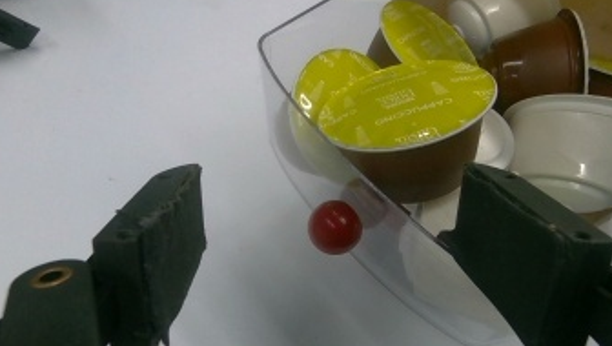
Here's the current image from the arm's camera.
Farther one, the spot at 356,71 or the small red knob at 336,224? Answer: spot at 356,71
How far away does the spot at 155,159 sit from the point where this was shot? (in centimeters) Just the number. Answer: 27
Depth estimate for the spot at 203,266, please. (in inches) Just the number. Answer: 9
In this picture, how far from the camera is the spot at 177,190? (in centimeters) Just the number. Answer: 8
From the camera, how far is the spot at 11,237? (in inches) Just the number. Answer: 9
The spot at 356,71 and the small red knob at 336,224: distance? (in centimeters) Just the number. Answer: 7
